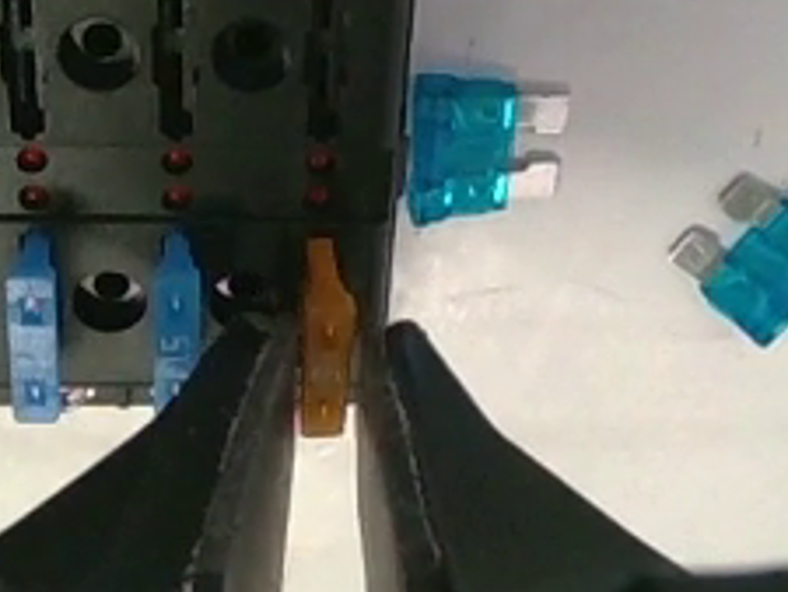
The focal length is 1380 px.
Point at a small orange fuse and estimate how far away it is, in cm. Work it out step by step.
Position in the image: (327, 310)
Edges: (325, 436), (332, 240)
Size in pixels = sqrt((332 - 325)^2 + (436 - 240)^2) = 196 px
Actual size ≈ 2.1 cm
Distance from the camera = focal length * actual size / size in pixels = 1380 * 2.1 / 196 = 14.8 cm
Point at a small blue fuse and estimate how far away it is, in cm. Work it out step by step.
Position in the image: (467, 120)
Edges: (486, 210), (491, 77)
Size in pixels = sqrt((491 - 486)^2 + (210 - 77)^2) = 133 px
Actual size ≈ 1.6 cm
Distance from the camera = focal length * actual size / size in pixels = 1380 * 1.6 / 133 = 16.6 cm
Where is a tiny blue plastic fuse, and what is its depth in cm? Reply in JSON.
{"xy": [180, 320], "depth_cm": 14.3}
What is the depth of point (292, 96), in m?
0.14
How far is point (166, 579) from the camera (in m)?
0.08
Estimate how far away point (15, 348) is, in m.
0.14
